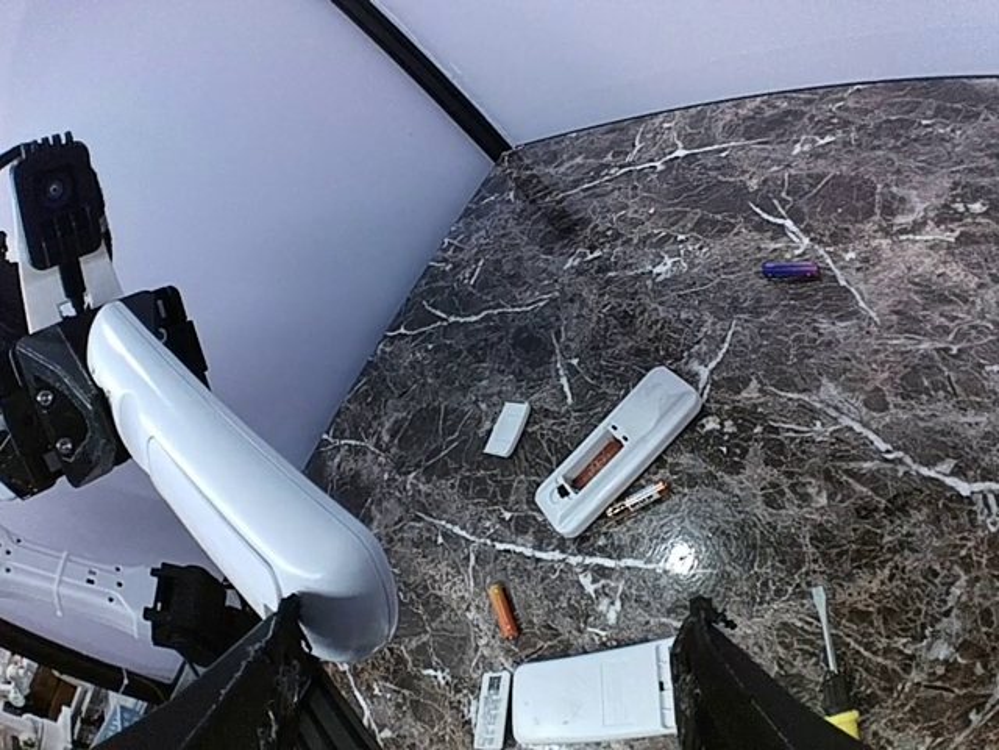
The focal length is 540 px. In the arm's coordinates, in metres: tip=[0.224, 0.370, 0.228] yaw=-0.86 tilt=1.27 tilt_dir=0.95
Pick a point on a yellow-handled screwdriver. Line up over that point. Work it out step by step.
Yellow-handled screwdriver: at (837, 703)
Where the gripper would land: (751, 698)
Offset right in the picture: about 0.045 m
Offset up in the picture: about -0.016 m
Picture right, in the arm's axes = (cos(yaw), sin(yaw)) = (cos(-0.86), sin(-0.86)) = (0.652, -0.758)
Picture up, in the arm's axes = (-sin(yaw), cos(yaw)) = (0.758, 0.652)
Move = offset right * picture right + offset up * picture up = 0.045 * (0.652, -0.758) + (-0.016) * (0.758, 0.652) = (0.017, -0.045) m
New position = tip + move = (0.224, 0.370) + (0.017, -0.045) = (0.241, 0.325) m
Length of the move = sqrt(0.017^2 + (-0.045)^2) = 0.048 m
Already lined up (within 0.02 m)? 0.048 >= 0.02, so no
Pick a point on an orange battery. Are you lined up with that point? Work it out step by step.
Orange battery: at (497, 592)
Where the gripper would land: (751, 698)
Offset right in the picture: about -0.160 m
Offset up in the picture: about 0.105 m
Picture right, in the arm's axes = (cos(yaw), sin(yaw)) = (cos(-0.86), sin(-0.86)) = (0.652, -0.758)
Picture up, in the arm's axes = (-sin(yaw), cos(yaw)) = (0.758, 0.652)
Move = offset right * picture right + offset up * picture up = -0.160 * (0.652, -0.758) + 0.105 * (0.758, 0.652) = (-0.025, 0.190) m
New position = tip + move = (0.224, 0.370) + (-0.025, 0.190) = (0.199, 0.560) m
Length of the move = sqrt((-0.025)^2 + 0.190^2) = 0.192 m
Lined up (within 0.02 m)? 0.192 >= 0.02, so no
